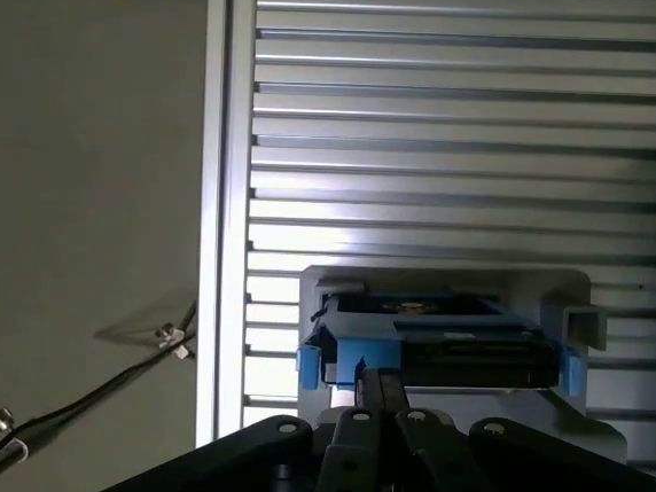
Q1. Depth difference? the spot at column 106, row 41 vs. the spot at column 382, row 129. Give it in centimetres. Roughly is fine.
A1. about 85 cm

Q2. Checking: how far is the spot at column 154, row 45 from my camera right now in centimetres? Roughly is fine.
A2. about 118 cm

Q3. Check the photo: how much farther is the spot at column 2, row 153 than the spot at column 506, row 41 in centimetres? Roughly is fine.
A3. about 86 cm

